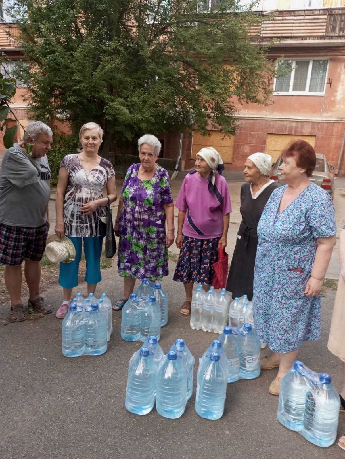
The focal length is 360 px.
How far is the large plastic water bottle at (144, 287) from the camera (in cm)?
363.9
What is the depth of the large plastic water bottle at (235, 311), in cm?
347.5
